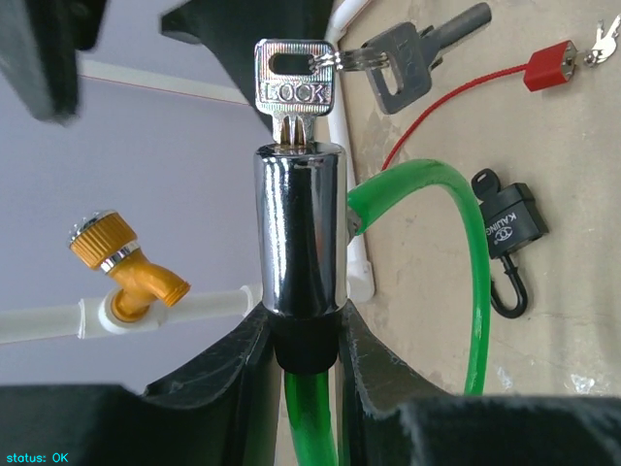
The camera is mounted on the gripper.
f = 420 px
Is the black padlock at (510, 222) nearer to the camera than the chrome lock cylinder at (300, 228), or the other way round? The chrome lock cylinder
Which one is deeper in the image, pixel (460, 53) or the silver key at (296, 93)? Pixel (460, 53)
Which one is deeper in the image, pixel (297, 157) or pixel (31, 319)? Pixel (31, 319)
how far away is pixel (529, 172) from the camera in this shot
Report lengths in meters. 0.354 meters
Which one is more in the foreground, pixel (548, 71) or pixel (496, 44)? Pixel (548, 71)
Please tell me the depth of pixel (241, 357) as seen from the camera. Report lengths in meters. 0.089 meters
